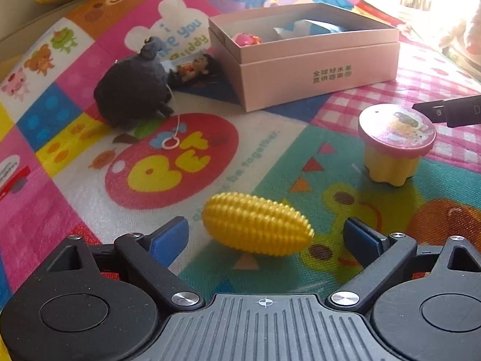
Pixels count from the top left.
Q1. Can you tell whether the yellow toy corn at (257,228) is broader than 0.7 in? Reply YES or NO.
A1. YES

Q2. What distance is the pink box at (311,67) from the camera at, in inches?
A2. 10.2 in

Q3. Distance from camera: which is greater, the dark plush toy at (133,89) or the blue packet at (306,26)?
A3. the blue packet

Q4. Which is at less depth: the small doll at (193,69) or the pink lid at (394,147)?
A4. the pink lid

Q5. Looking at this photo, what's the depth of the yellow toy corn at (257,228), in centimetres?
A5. 12.5 cm

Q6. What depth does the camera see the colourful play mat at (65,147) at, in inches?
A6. 10.5 in

